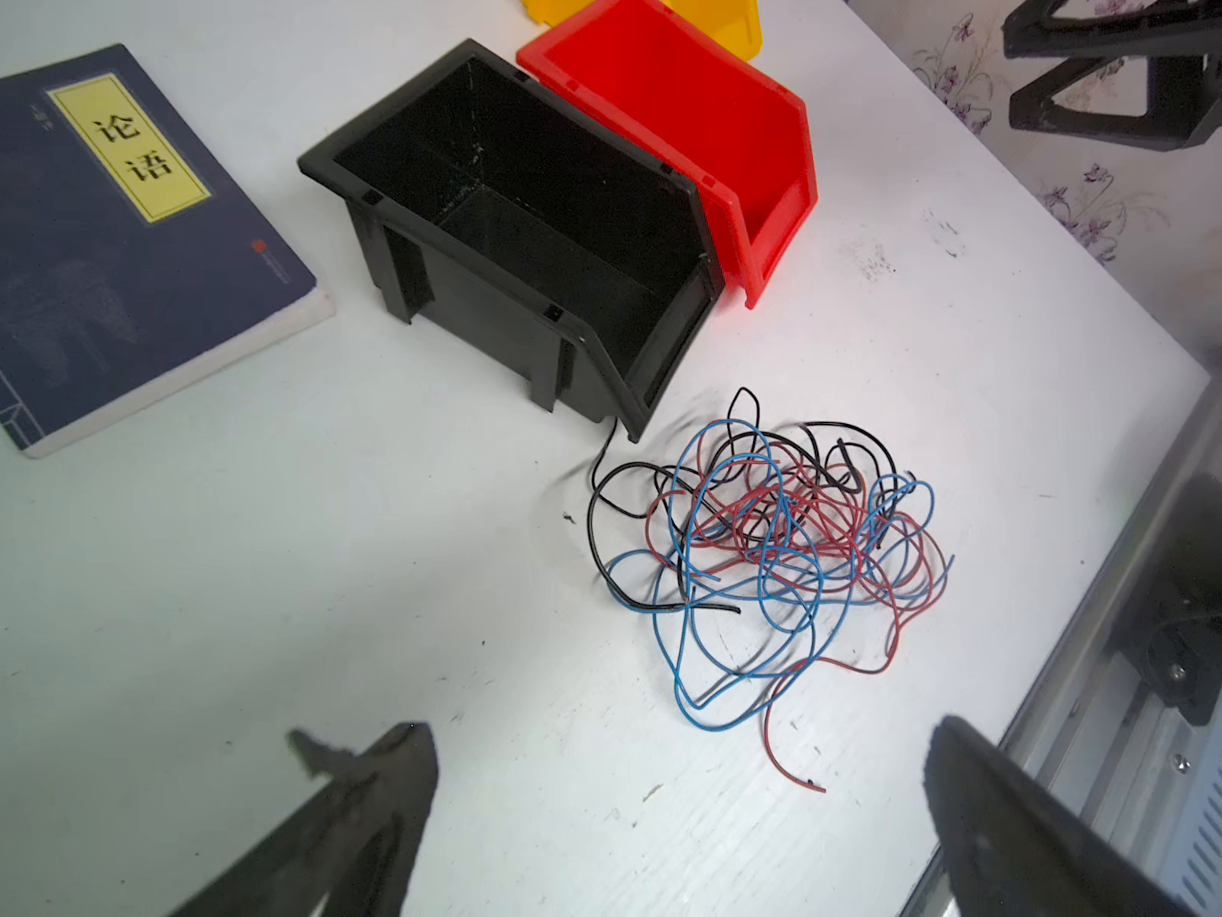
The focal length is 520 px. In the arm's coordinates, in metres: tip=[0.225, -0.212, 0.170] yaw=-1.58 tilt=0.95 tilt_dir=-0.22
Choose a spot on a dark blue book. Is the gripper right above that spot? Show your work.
Dark blue book: pixel (128, 275)
Going straight down, the gripper lands at: (584, 727)
Error right in the picture ~ -0.230 m
Error up in the picture ~ 0.180 m
Picture right, in the arm's axes = (cos(yaw), sin(yaw)) = (cos(-1.58), sin(-1.58)) = (-0.009, -1.000)
Picture up, in the arm's axes = (-sin(yaw), cos(yaw)) = (1.000, -0.009)
Move = error right * picture right + error up * picture up = -0.230 * (-0.009, -1.000) + 0.180 * (1.000, -0.009) = (0.182, 0.228) m
New position = tip + move = (0.225, -0.212) + (0.182, 0.228) = (0.407, 0.016) m
Distance to move = sqrt(0.182**2 + 0.228**2) = 0.292 m
Lined up (within 0.02 m)? 0.292 >= 0.02, so no
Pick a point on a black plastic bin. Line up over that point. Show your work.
Black plastic bin: pixel (531, 234)
Going straight down, the gripper lands at: (584, 727)
Error right in the picture ~ -0.055 m
Error up in the picture ~ 0.263 m
Picture right, in the arm's axes = (cos(yaw), sin(yaw)) = (cos(-1.58), sin(-1.58)) = (-0.009, -1.000)
Picture up, in the arm's axes = (-sin(yaw), cos(yaw)) = (1.000, -0.009)
Move = error right * picture right + error up * picture up = -0.055 * (-0.009, -1.000) + 0.263 * (1.000, -0.009) = (0.263, 0.053) m
New position = tip + move = (0.225, -0.212) + (0.263, 0.053) = (0.488, -0.159) m
Distance to move = sqrt(0.263**2 + 0.053**2) = 0.268 m
Lined up already (within 0.02 m)? 0.268 >= 0.02, so no
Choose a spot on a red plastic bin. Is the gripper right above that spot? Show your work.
Red plastic bin: pixel (642, 71)
Going straight down, the gripper lands at: (584, 727)
Error right in the picture ~ 0.004 m
Error up in the picture ~ 0.385 m
Picture right, in the arm's axes = (cos(yaw), sin(yaw)) = (cos(-1.58), sin(-1.58)) = (-0.009, -1.000)
Picture up, in the arm's axes = (-sin(yaw), cos(yaw)) = (1.000, -0.009)
Move = error right * picture right + error up * picture up = 0.004 * (-0.009, -1.000) + 0.385 * (1.000, -0.009) = (0.385, -0.007) m
New position = tip + move = (0.225, -0.212) + (0.385, -0.007) = (0.610, -0.219) m
Distance to move = sqrt(0.385**2 + (-0.007)**2) = 0.385 m
Lined up (within 0.02 m)? 0.385 >= 0.02, so no
